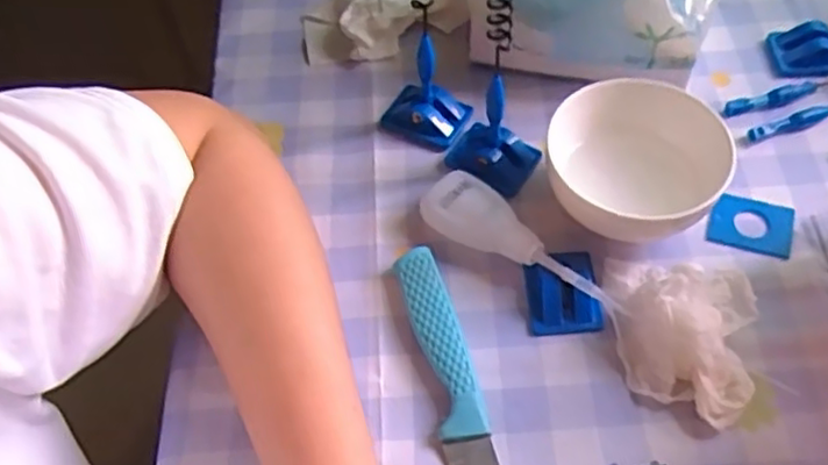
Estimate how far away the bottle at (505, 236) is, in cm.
36.9
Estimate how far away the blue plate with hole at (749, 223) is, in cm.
38.4
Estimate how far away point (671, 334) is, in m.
0.324
